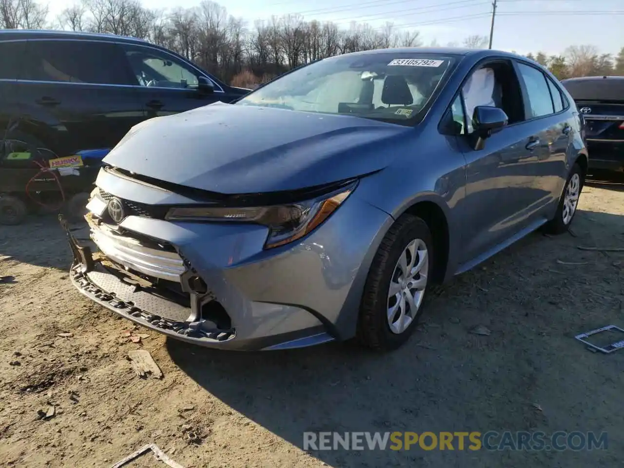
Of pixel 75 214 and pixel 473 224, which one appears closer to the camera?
pixel 473 224

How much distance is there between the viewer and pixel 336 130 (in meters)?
2.72

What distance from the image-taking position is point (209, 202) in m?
2.18

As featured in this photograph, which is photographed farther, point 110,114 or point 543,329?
point 110,114

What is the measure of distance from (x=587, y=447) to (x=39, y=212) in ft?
17.9

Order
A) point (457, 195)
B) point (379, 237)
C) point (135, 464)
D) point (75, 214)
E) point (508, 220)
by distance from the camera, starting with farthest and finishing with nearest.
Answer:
point (75, 214) → point (508, 220) → point (457, 195) → point (379, 237) → point (135, 464)

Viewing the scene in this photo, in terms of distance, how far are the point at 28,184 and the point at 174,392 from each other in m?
3.55

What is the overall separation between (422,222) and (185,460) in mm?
1654

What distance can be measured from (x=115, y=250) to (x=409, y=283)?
157 cm

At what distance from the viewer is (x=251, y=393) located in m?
2.45

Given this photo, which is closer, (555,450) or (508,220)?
(555,450)

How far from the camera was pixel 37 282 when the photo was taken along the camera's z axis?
3.63m

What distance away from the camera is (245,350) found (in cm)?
222

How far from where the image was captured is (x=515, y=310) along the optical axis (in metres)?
3.42

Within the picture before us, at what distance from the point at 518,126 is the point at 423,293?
1635 millimetres

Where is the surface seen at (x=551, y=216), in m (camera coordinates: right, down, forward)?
(2.25, -0.17, 4.72)

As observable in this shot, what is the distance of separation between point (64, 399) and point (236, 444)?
2.93 feet

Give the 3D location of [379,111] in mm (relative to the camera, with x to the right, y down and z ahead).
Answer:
(417, -757, 3096)

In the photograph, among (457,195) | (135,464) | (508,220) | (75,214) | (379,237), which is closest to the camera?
(135,464)

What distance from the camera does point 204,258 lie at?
2092 millimetres

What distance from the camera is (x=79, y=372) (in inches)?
101

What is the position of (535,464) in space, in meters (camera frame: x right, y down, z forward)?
(0.93, 0.96, 2.08)

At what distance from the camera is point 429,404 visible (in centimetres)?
241
